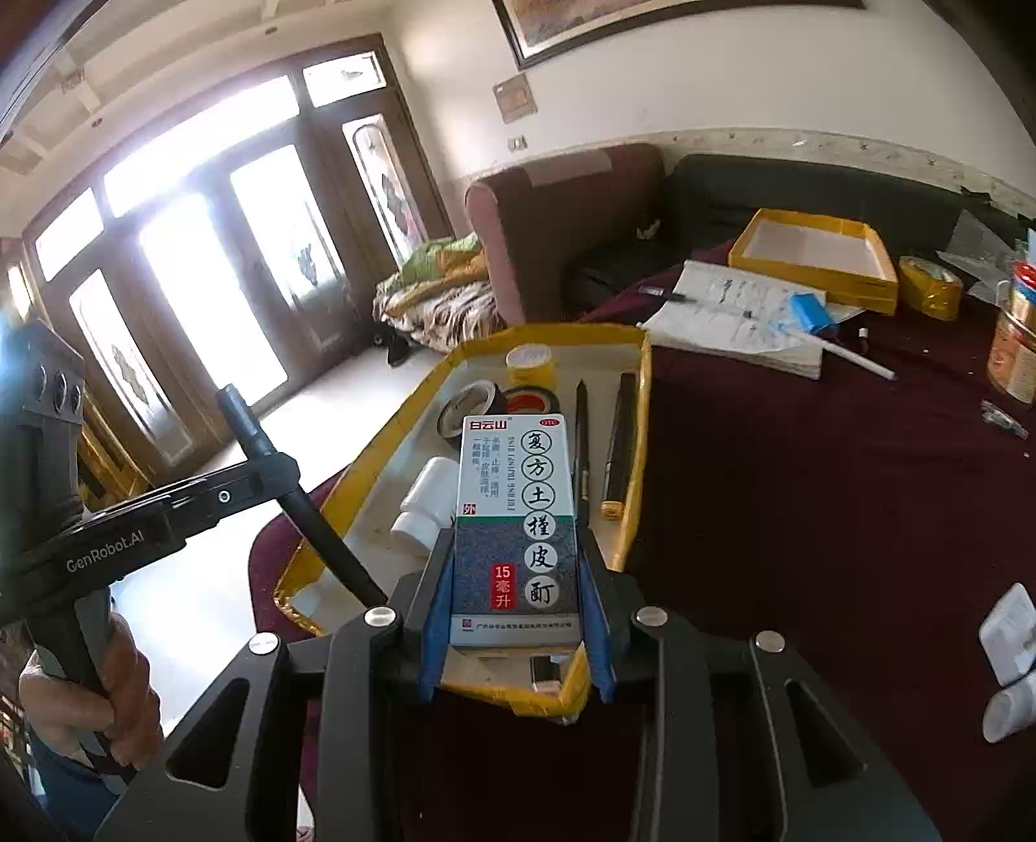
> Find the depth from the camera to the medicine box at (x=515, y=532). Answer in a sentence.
Along the camera's viewing axis, the medicine box at (x=515, y=532) is 11.1 cm out.
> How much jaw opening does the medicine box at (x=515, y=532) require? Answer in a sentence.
The breadth of the medicine box at (x=515, y=532) is about 3.6 cm.
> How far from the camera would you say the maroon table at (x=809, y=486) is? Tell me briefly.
The maroon table at (x=809, y=486) sits 20.3 cm from the camera.
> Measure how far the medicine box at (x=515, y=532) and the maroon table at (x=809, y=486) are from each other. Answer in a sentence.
The distance from the medicine box at (x=515, y=532) to the maroon table at (x=809, y=486) is 20.9 cm.
